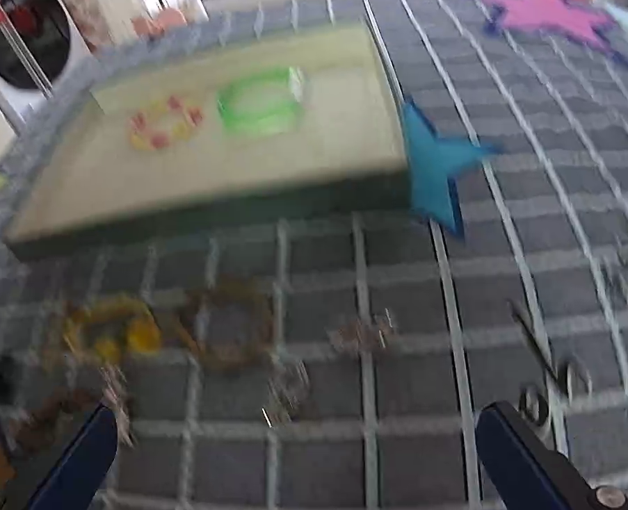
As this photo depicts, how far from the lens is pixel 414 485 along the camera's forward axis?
0.155 m

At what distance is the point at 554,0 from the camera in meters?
0.398

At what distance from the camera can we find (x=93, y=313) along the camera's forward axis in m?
0.238

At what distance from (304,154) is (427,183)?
8.5 centimetres

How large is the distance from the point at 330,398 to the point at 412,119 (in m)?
0.204

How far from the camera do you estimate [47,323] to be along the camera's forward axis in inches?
9.63

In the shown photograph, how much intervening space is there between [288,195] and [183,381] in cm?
11.4

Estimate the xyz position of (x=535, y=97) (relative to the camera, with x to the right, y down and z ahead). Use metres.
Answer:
(0.172, -0.125, 0.285)

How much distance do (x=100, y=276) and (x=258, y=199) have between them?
0.398 feet

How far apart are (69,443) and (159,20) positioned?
1984 mm

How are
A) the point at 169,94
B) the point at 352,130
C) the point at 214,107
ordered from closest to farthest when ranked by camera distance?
the point at 352,130
the point at 214,107
the point at 169,94

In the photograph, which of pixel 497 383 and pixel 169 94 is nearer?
pixel 497 383

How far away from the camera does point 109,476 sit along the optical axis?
0.177 metres

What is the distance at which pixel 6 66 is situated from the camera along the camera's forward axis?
1.169 m

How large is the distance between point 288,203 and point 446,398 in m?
0.132

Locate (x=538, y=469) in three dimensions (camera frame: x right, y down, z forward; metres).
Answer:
(0.047, 0.043, 0.071)

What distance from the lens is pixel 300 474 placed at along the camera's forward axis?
0.547ft

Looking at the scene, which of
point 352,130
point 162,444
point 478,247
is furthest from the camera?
point 352,130

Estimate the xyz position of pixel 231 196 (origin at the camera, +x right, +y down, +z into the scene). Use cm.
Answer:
(-4.5, -3.2, 23.1)

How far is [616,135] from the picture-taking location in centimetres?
24.8

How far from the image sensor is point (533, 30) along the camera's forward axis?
353mm

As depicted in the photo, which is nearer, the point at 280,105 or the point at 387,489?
the point at 387,489

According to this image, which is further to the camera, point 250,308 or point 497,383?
point 250,308
